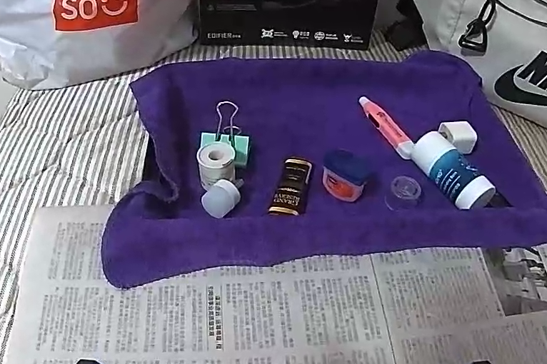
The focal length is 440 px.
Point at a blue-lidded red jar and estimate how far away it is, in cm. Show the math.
Location: (344, 175)
Endpoints: (323, 164), (365, 188)
Size in pixels = √((365 - 323)² + (188 - 164)²) = 48 px
Actual size ≈ 3.7 cm
Distance from the camera = focal length · actual size / size in pixels = 440 · 3.7 / 48 = 33.9 cm
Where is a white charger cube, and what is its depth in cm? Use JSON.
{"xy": [458, 135], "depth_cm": 37.6}
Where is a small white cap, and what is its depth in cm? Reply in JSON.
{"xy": [219, 198], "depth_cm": 32.1}
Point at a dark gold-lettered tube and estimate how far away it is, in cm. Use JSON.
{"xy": [290, 186], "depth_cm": 34.4}
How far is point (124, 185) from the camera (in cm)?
35.8
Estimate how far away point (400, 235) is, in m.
0.315
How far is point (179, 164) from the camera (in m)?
0.351
